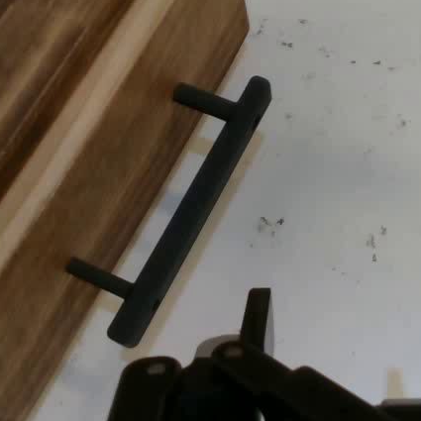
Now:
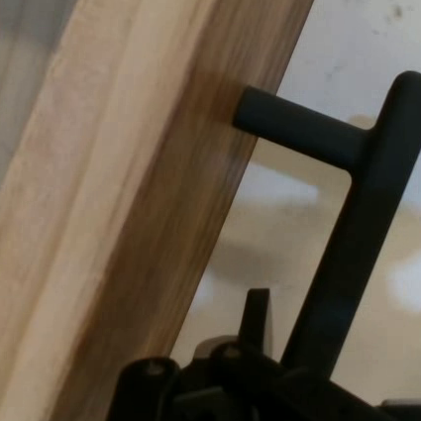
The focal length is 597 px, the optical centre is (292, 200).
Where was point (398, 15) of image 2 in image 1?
[405, 125]
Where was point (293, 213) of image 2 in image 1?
[343, 229]
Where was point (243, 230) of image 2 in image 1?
[312, 238]
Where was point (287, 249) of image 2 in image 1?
[339, 249]
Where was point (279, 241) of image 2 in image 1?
[335, 244]
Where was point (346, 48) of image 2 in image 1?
[375, 140]
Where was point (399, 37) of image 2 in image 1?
[406, 136]
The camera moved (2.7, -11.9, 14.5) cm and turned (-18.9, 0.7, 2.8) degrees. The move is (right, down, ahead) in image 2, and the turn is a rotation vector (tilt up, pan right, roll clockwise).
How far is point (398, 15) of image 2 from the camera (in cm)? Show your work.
In image 1: (405, 125)
Lens distortion: small
With the camera's turn undone = (405, 125) rotated by (18.9, -0.7, -2.8) degrees = (400, -98)
Disparity in y = -98 - 15 = -113 px
Pixels from centre = -98 - 200 = -298 px
Depth = (focal length × move down - pixels from centre × move ahead) / disparity = (597 × (-11.9) - (-298) × 14.5) / (-113) = (-7104.3 - (-4321)) / (-113) = -2783.3 / (-113) = 24.6 cm
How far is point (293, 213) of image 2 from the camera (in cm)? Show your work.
In image 1: (343, 229)
Lens distortion: small
With the camera's turn undone = (343, 229) rotated by (18.9, -0.7, -2.8) degrees = (334, 25)
Disparity in y = 25 - 213 = -188 px
Pixels from centre = 25 - 200 = -175 px
Depth = (focal length × move down - pixels from centre × move ahead) / disparity = (597 × (-11.9) - (-175) × 14.5) / (-188) = (-7104.3 - (-2537.5)) / (-188) = -4566.8 / (-188) = 24.3 cm
